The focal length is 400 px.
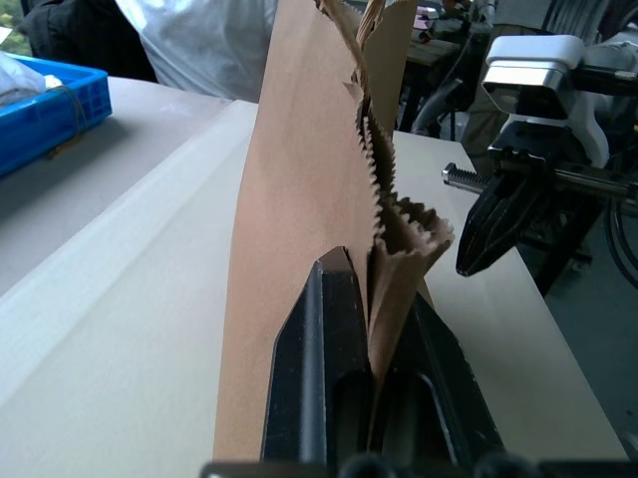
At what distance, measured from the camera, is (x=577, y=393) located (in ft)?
0.805

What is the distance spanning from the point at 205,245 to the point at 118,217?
0.273ft

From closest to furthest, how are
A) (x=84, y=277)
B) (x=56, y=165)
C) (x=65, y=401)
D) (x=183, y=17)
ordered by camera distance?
1. (x=65, y=401)
2. (x=84, y=277)
3. (x=56, y=165)
4. (x=183, y=17)

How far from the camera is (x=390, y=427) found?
6.2 cm

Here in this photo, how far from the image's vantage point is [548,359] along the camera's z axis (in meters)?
0.263

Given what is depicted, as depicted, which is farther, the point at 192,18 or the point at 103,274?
the point at 192,18

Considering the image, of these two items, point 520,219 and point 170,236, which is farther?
point 170,236

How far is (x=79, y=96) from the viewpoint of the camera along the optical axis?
0.423 meters

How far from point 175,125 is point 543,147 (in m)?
0.439

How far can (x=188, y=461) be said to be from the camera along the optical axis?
0.180 metres

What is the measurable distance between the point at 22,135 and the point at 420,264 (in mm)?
423

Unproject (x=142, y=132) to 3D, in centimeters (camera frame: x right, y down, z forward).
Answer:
(-21.6, -13.0, 47.6)

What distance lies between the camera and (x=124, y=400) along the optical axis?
200mm

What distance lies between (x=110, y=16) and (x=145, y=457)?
0.974 m

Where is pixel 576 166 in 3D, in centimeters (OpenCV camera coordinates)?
(14.4, -4.0, 21.7)

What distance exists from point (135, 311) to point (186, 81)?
74.6 centimetres

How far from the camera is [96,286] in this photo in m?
0.263

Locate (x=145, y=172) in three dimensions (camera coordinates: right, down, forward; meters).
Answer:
(-0.178, -0.068, 0.400)

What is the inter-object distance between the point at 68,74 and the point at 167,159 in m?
0.178

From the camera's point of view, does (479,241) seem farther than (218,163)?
No

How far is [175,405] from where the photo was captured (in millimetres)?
202

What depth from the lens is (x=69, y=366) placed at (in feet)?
0.693

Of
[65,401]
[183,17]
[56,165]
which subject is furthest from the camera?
[183,17]
